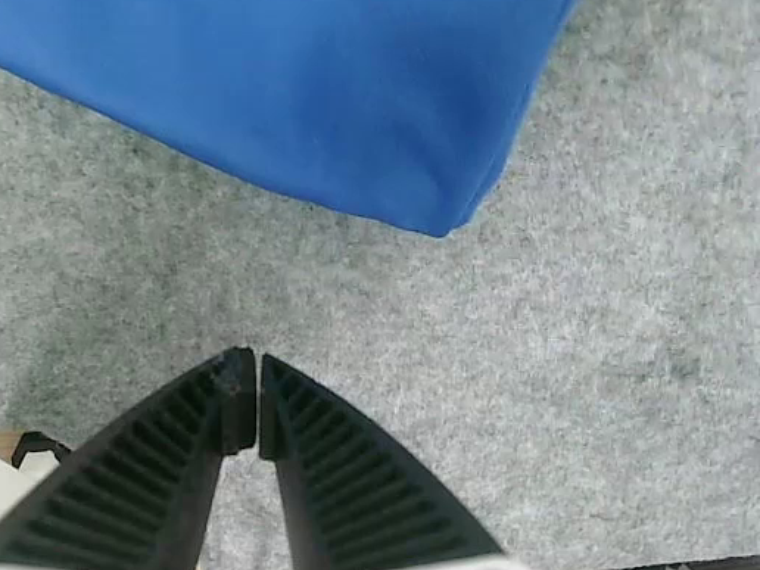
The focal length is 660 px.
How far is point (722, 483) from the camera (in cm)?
30.0
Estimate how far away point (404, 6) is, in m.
0.17
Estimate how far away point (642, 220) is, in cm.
25.7
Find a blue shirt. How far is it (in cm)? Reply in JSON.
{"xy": [289, 47], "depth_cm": 17.8}
